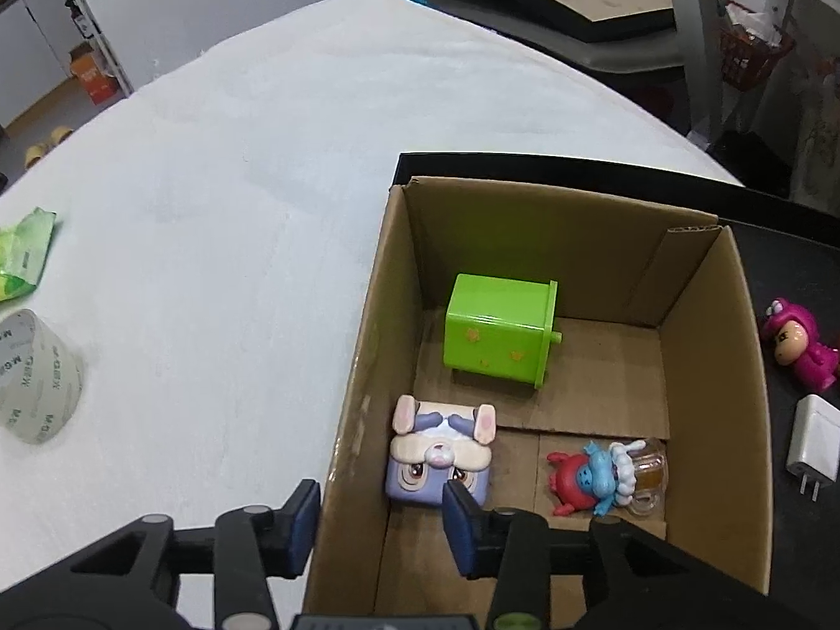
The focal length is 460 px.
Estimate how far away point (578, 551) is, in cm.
8.8
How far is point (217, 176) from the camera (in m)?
0.361
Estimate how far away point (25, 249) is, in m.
0.345
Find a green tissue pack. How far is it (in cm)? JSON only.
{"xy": [16, 252], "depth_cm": 33.6}
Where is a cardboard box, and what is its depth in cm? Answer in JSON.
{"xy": [659, 354], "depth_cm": 22.6}
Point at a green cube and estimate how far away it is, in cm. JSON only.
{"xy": [500, 323], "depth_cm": 19.7}
